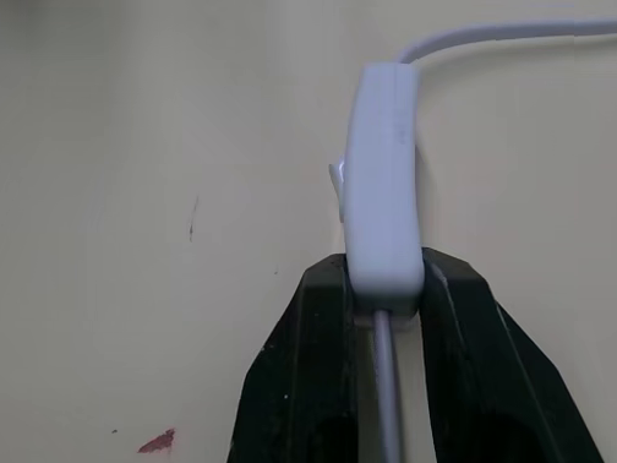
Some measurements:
(1) Looking at this photo, what's the depth of the surface at x=194, y=190?
(A) 221 millimeters (B) 38 millimeters (C) 69 millimeters (D) 123 millimeters
Solution: (D) 123 millimeters
(2) Looking at this photo, what's the depth of the switch at x=382, y=186?
(A) 386 millimeters (B) 787 millimeters (C) 190 millimeters (D) 93 millimeters
Solution: (D) 93 millimeters
(3) Looking at this photo, what's the depth of the surface at x=392, y=225?
(A) 62 millimeters (B) 88 millimeters
Solution: (B) 88 millimeters
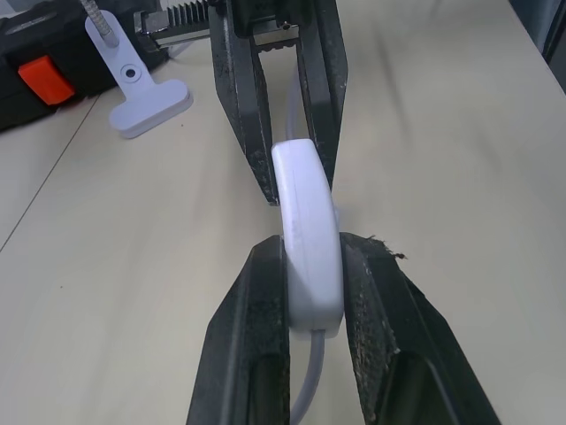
(4) Looking at this photo, what's the depth of the surface at x=267, y=21?
(A) 119 millimeters (B) 62 millimeters
Solution: (A) 119 millimeters
(5) Looking at this photo, what's the depth of the small white switch at x=305, y=238?
(A) 133 millimeters (B) 83 millimeters
Solution: (B) 83 millimeters
(6) Looking at this photo, what's the depth of the surface at x=509, y=407?
(A) 184 millimeters (B) 127 millimeters
Solution: (B) 127 millimeters
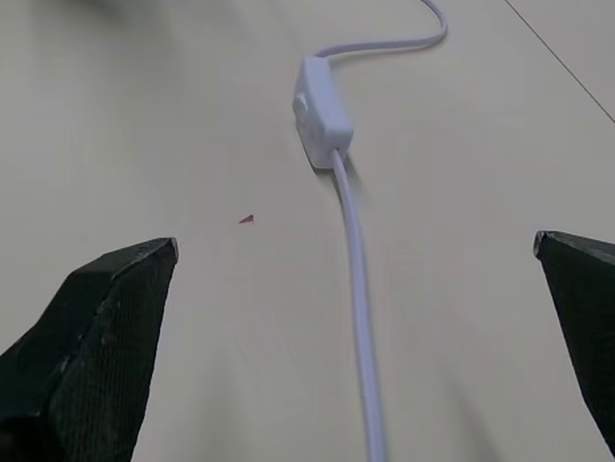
(7) Looking at this photo, what's the depth of the switch at x=322, y=115?
(A) 2389 millimeters (B) 1092 millimeters (C) 499 millimeters (D) 228 millimeters
Solution: (D) 228 millimeters
(8) Looking at this photo, what's the depth of the surface at x=75, y=406?
(A) 62 millimeters (B) 93 millimeters
Solution: (A) 62 millimeters
(9) Looking at this photo, what's the depth of the surface at x=375, y=389?
(A) 100 millimeters (B) 183 millimeters (C) 30 millimeters (D) 55 millimeters
Solution: (B) 183 millimeters
